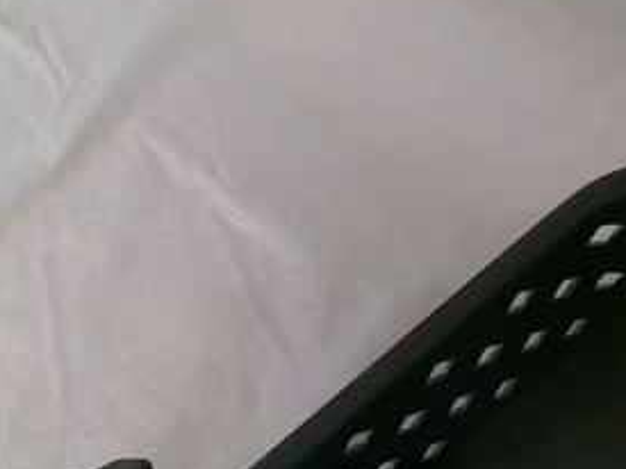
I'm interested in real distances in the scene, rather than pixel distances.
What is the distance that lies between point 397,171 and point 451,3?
65mm

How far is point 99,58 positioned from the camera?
325mm

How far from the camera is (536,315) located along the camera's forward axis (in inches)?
8.10

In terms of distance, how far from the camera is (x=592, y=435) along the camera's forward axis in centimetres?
21.8

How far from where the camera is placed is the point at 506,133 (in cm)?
26.5

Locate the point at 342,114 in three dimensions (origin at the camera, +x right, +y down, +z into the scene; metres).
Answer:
(0.010, -0.037, 0.285)

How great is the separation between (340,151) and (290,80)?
0.114 feet

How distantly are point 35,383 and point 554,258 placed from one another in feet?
0.537

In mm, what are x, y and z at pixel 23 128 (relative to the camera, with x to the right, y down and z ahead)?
(-100, -36, 318)

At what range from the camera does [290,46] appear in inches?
12.01

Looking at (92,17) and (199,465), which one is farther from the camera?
(92,17)

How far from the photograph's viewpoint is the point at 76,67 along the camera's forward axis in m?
0.325

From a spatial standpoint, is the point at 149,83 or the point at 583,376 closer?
the point at 583,376

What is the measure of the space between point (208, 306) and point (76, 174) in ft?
0.240

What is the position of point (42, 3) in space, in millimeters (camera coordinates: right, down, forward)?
(-100, -85, 346)

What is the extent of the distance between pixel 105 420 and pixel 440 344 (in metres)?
0.118

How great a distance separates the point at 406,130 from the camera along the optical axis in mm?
276

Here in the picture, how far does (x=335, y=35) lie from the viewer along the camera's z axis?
30.2 cm

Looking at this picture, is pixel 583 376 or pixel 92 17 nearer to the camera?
pixel 583 376

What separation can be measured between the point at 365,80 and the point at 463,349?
4.85 inches

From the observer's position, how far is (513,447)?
0.222 meters
